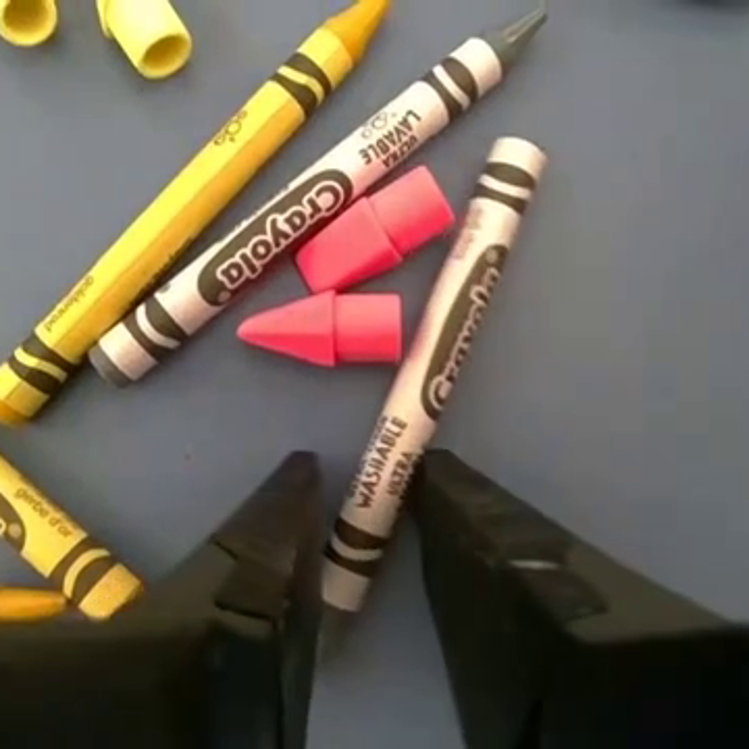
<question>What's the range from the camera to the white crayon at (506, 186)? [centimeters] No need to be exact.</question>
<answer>That's 11 cm.</answer>
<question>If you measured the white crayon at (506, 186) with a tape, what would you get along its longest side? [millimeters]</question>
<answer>I'd guess 79 mm.</answer>
